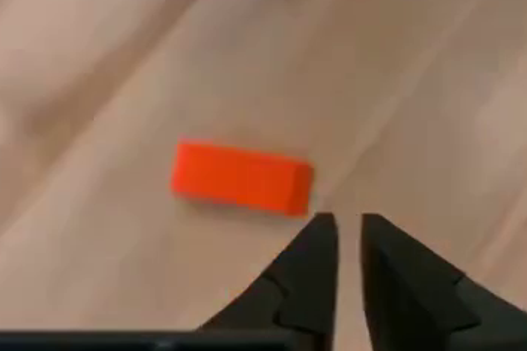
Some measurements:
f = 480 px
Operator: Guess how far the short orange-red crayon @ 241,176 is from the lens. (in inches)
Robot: 7.1in
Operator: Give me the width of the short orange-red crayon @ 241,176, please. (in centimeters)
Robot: 2.2cm
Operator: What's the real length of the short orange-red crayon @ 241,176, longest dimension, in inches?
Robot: 2.1in
